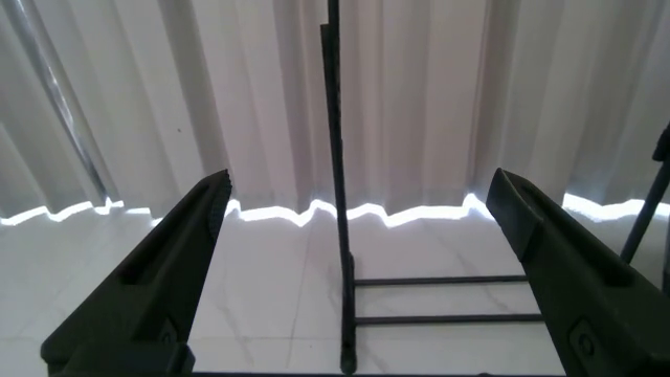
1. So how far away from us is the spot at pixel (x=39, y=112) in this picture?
Depth: 1175 mm.
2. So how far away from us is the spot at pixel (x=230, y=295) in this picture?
Depth: 1018 mm.
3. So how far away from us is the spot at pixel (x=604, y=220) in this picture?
Depth: 1213 mm.
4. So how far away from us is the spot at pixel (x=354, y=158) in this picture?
Depth: 1249 mm.
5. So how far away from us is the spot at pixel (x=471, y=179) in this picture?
Depth: 1241 mm.
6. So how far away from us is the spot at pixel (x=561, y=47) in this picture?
Depth: 999 mm.
